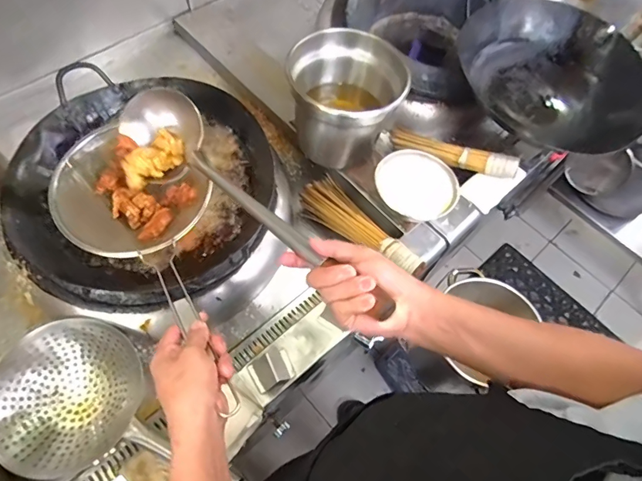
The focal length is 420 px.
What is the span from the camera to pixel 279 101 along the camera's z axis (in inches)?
39.43

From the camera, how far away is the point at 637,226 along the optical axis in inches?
58.83

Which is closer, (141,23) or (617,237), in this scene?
(141,23)

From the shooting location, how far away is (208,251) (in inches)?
27.60

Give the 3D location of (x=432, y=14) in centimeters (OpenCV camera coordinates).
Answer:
(30.7, -62.4, 116.6)

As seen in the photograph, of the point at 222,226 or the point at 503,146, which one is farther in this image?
the point at 503,146

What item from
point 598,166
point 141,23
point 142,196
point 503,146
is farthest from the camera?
point 598,166

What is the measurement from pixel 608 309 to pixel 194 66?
165.6cm

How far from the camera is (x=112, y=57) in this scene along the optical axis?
1.11m

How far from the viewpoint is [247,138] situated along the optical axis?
77.5cm

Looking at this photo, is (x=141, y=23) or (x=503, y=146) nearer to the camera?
(x=503, y=146)

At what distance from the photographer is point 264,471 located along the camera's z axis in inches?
51.44

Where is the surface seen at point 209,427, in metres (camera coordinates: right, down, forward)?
(-0.104, 0.175, 0.395)

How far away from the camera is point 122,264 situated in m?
0.68

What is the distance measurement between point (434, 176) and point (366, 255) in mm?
467

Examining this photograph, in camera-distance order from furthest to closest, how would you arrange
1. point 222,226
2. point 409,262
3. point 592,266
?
point 592,266 > point 409,262 > point 222,226

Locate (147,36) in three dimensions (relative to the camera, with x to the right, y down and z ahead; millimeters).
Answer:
(-460, -541, 1114)

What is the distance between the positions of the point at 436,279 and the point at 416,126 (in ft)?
2.63

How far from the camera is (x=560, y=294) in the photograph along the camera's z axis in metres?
1.61

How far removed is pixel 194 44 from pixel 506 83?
2.563 ft

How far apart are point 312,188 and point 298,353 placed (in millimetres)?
333

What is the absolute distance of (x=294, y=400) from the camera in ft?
4.49

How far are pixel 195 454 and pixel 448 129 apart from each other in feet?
2.92
